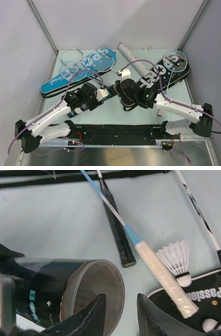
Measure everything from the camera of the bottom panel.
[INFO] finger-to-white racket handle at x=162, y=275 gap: 196mm
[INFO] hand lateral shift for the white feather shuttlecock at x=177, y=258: Right: 101mm
